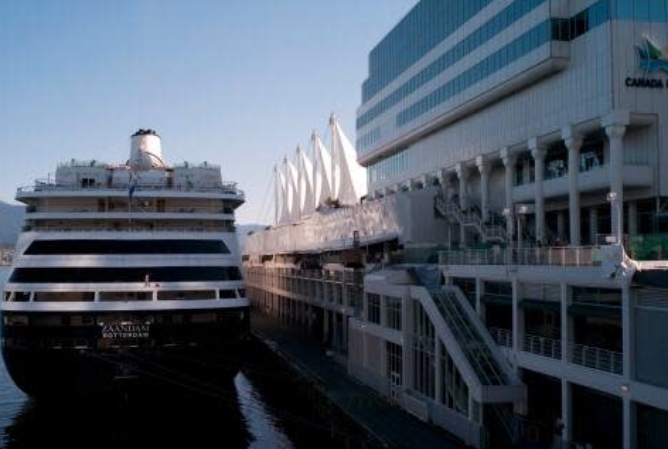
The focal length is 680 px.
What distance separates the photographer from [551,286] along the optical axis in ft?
87.2

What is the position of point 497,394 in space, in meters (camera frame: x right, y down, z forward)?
(6.45, 6.72, 27.13)

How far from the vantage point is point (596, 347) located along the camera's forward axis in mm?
24005

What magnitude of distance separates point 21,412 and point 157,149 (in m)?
20.9

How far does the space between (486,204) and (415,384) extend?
62.6ft

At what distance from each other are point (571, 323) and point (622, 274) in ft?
12.8

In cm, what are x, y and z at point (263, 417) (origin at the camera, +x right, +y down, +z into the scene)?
(-413, 1133, 3979)

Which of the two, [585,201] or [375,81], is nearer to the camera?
[585,201]

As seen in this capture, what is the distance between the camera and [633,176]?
35.7 m

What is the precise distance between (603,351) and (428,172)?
35.7 meters

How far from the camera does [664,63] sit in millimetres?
35343

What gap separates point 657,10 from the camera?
35.7m

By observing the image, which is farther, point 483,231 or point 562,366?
point 483,231

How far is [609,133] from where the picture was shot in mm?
34992

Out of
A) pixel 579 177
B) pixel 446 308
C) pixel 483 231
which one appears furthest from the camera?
pixel 483 231

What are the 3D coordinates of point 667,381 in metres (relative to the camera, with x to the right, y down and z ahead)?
(9.75, 4.61, 20.33)

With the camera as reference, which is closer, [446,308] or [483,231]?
[446,308]

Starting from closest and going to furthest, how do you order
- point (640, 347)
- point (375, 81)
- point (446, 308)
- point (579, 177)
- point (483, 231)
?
point (640, 347) → point (446, 308) → point (579, 177) → point (483, 231) → point (375, 81)

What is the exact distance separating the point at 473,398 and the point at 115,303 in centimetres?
1798

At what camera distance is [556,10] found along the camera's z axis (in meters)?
39.0

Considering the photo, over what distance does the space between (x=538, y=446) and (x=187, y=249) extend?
20723 millimetres

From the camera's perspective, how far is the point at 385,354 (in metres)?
36.5

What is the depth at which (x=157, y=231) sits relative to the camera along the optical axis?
3793cm
